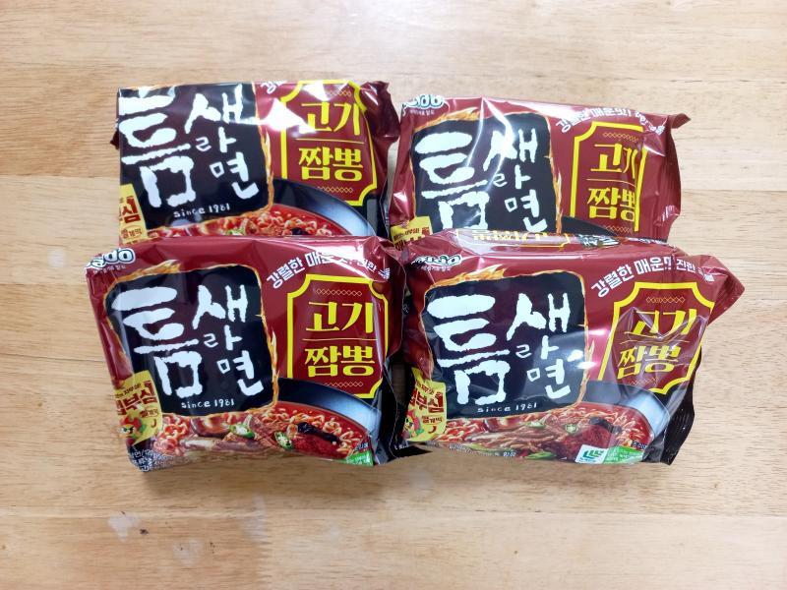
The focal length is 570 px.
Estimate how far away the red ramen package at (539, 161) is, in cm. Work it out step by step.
Edge pixels: (392, 172), (681, 183)
Real size ≈ 15.9 cm
Size in pixels = √((681 − 392)² + (183 − 172)²) = 289 px
Distance from the camera = focal length × real size ÷ size in pixels = 570 × 15.9 ÷ 289 = 31.4 cm
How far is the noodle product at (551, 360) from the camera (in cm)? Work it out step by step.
Edge pixels: (407, 294), (742, 294)
Real size ≈ 16.9 cm
Size in pixels = 742 − 407 = 335 px
Distance from the camera = focal length × real size ÷ size in pixels = 570 × 16.9 ÷ 335 = 28.8 cm
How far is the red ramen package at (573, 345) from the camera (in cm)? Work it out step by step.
Edge pixels: (406, 294), (742, 294)
Real size ≈ 16.9 cm
Size in pixels = 742 − 406 = 336 px
Distance from the camera = focal length × real size ÷ size in pixels = 570 × 16.9 ÷ 336 = 28.7 cm
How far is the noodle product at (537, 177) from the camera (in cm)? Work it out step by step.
Edge pixels: (393, 172), (681, 183)
Real size ≈ 15.8 cm
Size in pixels = √((681 − 393)² + (183 − 172)²) = 288 px
Distance from the camera = focal length × real size ÷ size in pixels = 570 × 15.8 ÷ 288 = 31.3 cm
